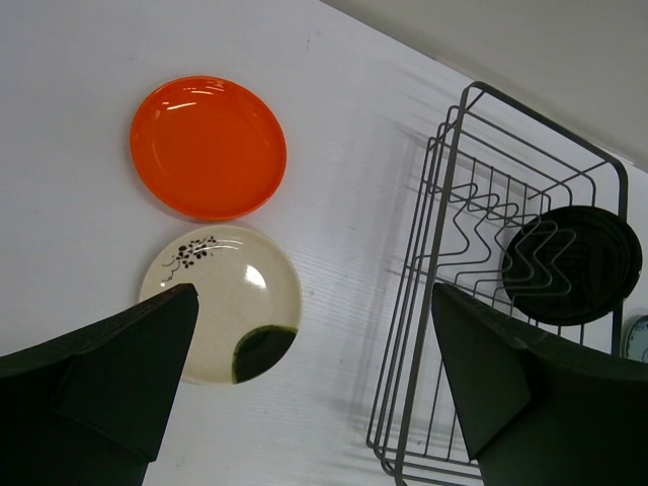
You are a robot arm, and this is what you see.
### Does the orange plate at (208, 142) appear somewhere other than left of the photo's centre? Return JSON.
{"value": "no"}

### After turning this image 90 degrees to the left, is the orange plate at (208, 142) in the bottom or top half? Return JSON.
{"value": "bottom"}

